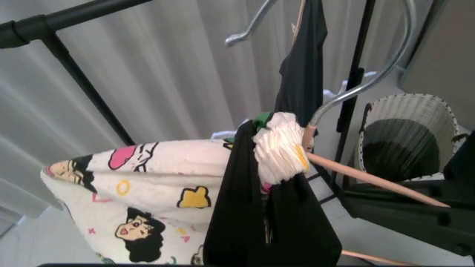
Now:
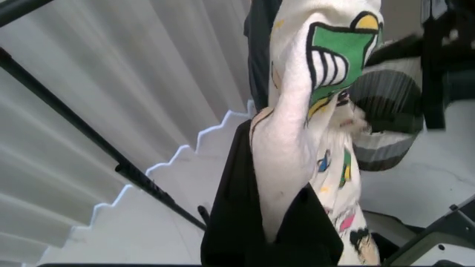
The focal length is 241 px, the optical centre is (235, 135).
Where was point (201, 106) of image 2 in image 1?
[222, 109]
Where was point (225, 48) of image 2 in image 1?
[258, 59]
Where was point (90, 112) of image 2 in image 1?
[117, 93]
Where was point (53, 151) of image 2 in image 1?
[77, 122]
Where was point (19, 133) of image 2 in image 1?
[51, 99]
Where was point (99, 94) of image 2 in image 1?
[130, 79]
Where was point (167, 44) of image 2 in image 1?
[204, 45]
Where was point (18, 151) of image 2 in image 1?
[46, 115]
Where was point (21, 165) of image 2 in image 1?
[46, 128]
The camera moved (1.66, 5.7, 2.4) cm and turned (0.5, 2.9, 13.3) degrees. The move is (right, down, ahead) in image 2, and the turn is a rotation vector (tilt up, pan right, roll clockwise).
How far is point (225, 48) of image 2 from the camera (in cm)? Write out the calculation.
Match in image 1: (258, 59)
Lens distortion: small
Corrected for the turn = (258, 59) rotated by (-0.5, -2.9, -13.3) degrees = (228, 60)
Disparity in y = 60 - 48 = 12 px
Pixels from centre = 60 - 135 = -75 px
Depth = (focal length · move down - pixels from centre · move ahead) / disparity = (241 · 5.7 - (-75) · 2.4) / 12 = (1373.7 - (-180)) / 12 = 1553.7 / 12 = 129.5 cm
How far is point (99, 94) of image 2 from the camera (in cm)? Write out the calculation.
Match in image 1: (130, 79)
Lens distortion: small
Corrected for the turn = (130, 79) rotated by (-0.5, -2.9, -13.3) degrees = (105, 107)
Disparity in y = 107 - 94 = 13 px
Pixels from centre = 107 - 135 = -28 px
Depth = (focal length · move down - pixels from centre · move ahead) / disparity = (241 · 5.7 - (-28) · 2.4) / 13 = (1373.7 - (-67.2)) / 13 = 1440.9 / 13 = 110.8 cm
